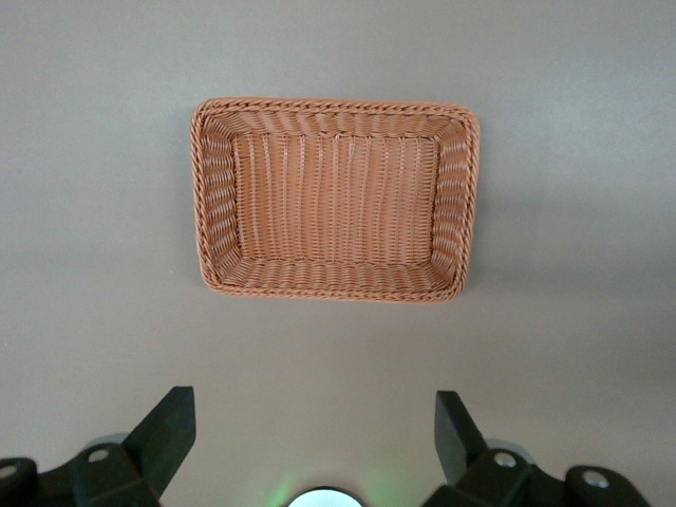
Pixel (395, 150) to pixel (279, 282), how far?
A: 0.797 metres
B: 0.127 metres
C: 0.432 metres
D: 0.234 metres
D: 0.234 metres

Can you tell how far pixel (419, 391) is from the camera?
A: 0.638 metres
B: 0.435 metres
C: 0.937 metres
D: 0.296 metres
A: 0.638 metres

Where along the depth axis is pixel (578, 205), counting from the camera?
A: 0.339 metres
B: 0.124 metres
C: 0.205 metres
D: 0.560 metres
D: 0.560 metres

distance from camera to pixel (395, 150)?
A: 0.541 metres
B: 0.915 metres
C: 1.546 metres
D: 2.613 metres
A: 0.541 metres

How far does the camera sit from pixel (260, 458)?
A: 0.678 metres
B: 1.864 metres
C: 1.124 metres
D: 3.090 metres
A: 0.678 metres

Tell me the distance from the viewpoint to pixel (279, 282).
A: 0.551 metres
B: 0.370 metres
A: 0.551 metres

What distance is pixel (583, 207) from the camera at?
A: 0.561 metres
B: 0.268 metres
A: 0.561 metres

